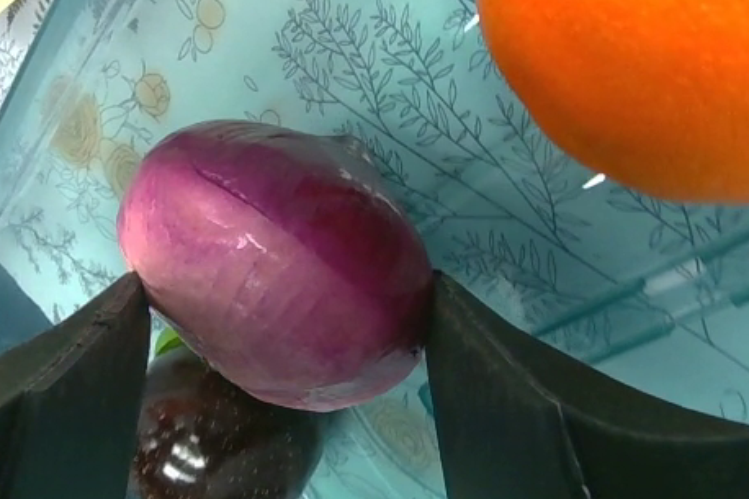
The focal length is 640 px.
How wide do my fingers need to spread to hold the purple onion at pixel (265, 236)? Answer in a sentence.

It measures about 0.051 metres.

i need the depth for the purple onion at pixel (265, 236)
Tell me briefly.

About 0.120 metres.

